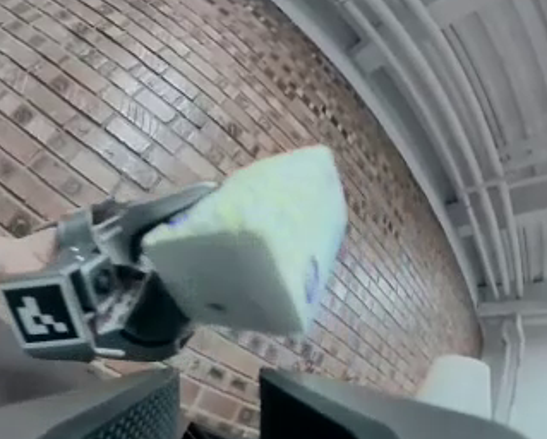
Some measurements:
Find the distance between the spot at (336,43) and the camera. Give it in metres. The camera is 1.448 m from the spot at (336,43).
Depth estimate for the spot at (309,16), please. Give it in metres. 1.325 m or so.
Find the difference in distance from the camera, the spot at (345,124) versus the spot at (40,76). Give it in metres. Around 0.784 m deeper.
